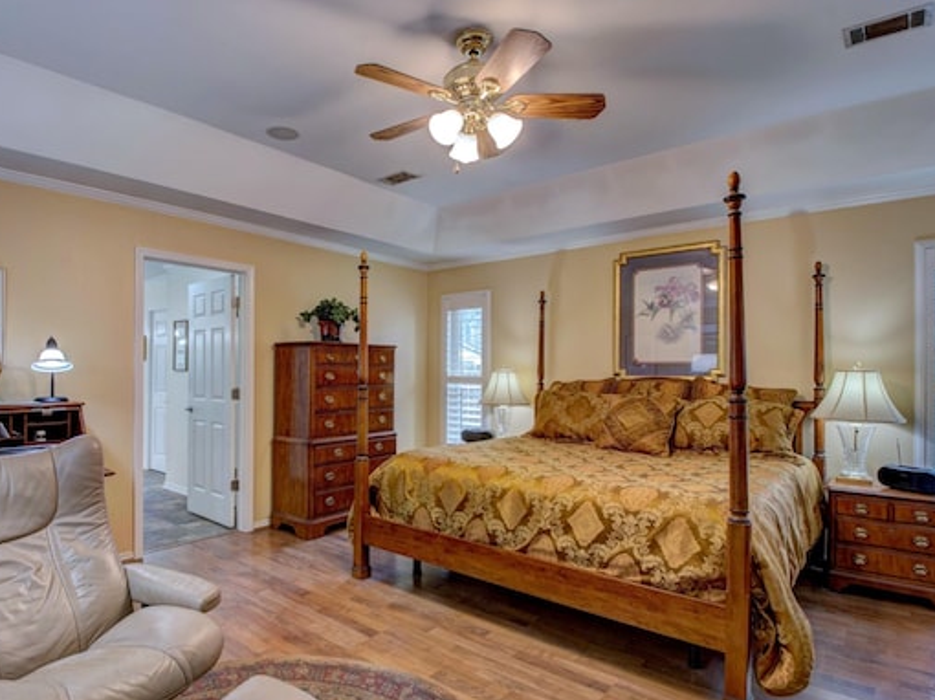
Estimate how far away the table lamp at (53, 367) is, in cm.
342.0
